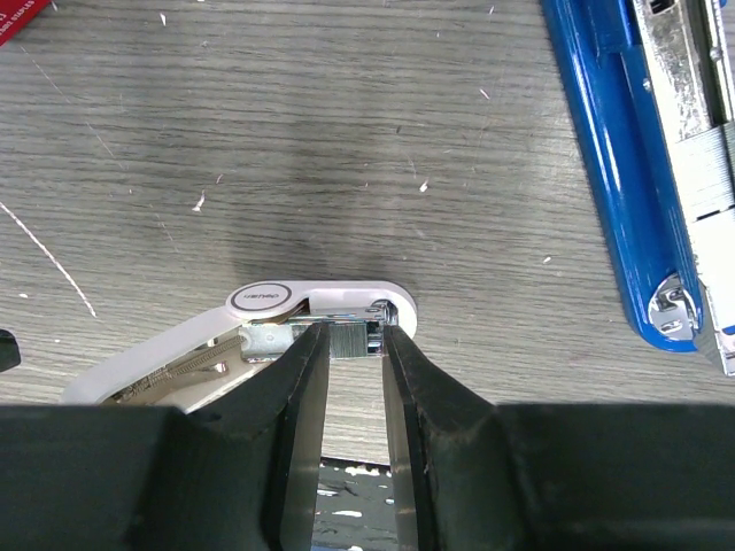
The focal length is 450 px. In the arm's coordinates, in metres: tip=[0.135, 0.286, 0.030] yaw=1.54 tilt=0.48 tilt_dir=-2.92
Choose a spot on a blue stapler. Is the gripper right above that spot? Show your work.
Blue stapler: pixel (644, 63)
Where the gripper would land: (358, 323)
Error right in the picture ≈ 0.070 m
Error up in the picture ≈ 0.081 m
Picture right, in the arm's axes = (cos(yaw), sin(yaw)) = (cos(1.54), sin(1.54)) = (0.031, 1.000)
Picture up, in the arm's axes = (-sin(yaw), cos(yaw)) = (-1.000, 0.031)
Move = error right × picture right + error up × picture up = 0.070 × (0.031, 1.000) + 0.081 × (-1.000, 0.031) = (-0.079, 0.073) m
New position = tip + move = (0.135, 0.286) + (-0.079, 0.073) = (0.056, 0.359) m
Distance to move = √((-0.079)² + 0.073²) = 0.108 m
Lined up (within 0.02 m)? 0.108 ≥ 0.02, so no
